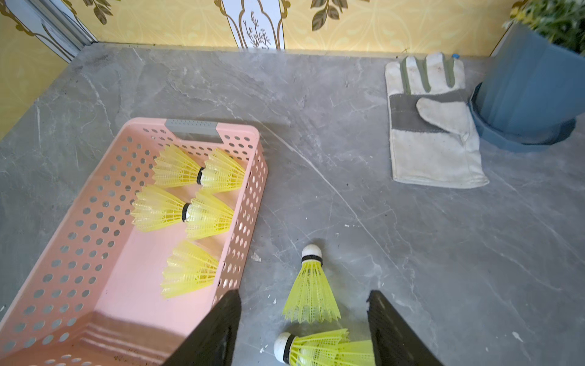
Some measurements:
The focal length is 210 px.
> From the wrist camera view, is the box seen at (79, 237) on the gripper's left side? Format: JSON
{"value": true}
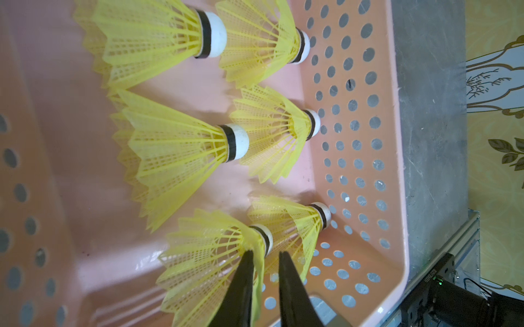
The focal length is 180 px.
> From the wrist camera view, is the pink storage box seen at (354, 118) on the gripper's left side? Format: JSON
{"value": false}
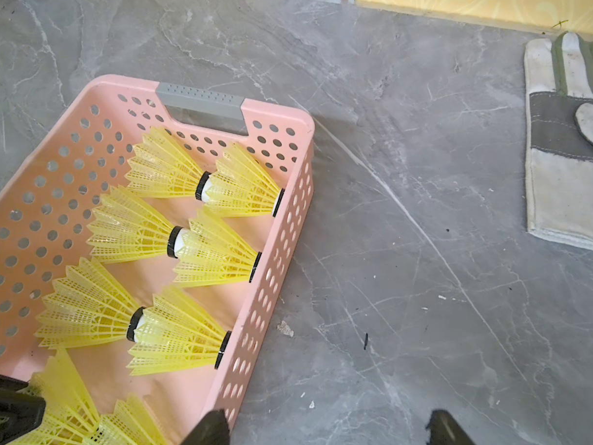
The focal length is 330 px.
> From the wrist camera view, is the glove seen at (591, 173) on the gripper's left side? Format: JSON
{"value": false}
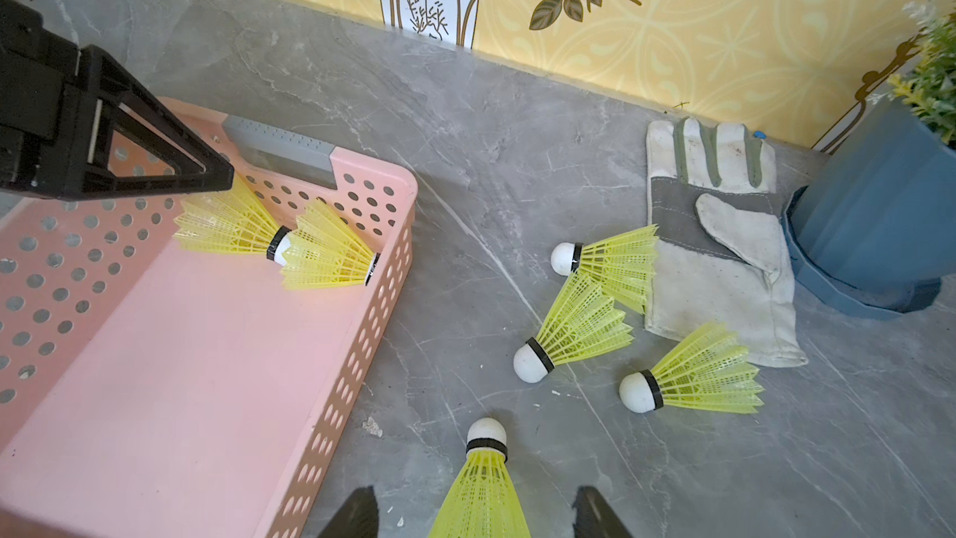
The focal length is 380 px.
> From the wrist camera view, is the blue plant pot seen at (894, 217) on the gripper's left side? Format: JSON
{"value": false}
